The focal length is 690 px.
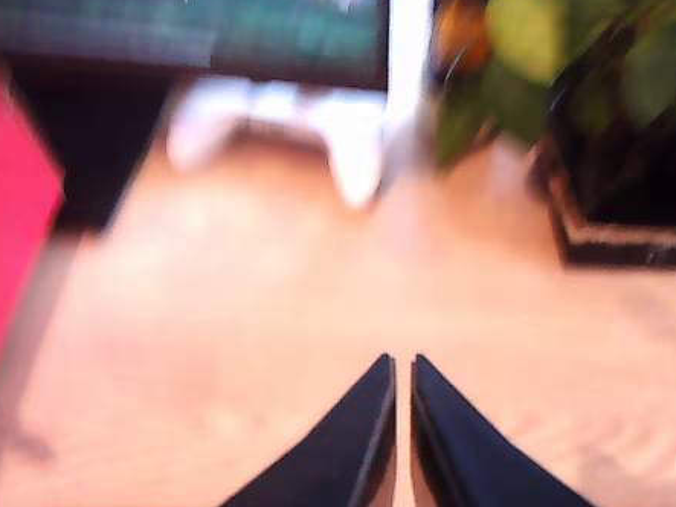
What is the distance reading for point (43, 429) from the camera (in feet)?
1.318

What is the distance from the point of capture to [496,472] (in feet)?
0.286

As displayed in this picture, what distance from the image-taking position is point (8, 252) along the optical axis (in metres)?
0.423

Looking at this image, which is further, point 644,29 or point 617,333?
point 617,333

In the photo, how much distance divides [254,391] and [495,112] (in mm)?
210

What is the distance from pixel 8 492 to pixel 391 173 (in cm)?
30.3

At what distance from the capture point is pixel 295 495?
0.275 ft

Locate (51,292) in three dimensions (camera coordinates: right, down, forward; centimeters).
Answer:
(-18.0, 2.4, 45.6)

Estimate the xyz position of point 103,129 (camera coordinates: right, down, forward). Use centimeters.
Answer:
(-17.5, -9.4, 53.4)

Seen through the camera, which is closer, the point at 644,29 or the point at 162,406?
the point at 644,29

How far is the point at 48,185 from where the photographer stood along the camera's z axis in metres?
0.466

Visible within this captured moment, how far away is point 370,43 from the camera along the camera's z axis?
360 mm

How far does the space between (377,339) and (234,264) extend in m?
0.109

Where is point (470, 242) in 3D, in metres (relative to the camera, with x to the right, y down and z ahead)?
(0.090, -0.008, 0.463)

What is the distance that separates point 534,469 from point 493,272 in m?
0.368

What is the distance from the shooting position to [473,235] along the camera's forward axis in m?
0.466

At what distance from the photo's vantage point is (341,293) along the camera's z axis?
444mm

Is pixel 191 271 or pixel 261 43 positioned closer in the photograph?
pixel 261 43

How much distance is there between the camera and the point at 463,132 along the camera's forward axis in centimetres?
47.5

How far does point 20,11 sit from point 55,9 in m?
0.021

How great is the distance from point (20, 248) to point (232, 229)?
127 millimetres

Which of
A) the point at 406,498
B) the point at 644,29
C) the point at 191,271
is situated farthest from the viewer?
the point at 191,271

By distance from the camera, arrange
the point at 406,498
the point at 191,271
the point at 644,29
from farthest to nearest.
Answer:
the point at 191,271 → the point at 406,498 → the point at 644,29
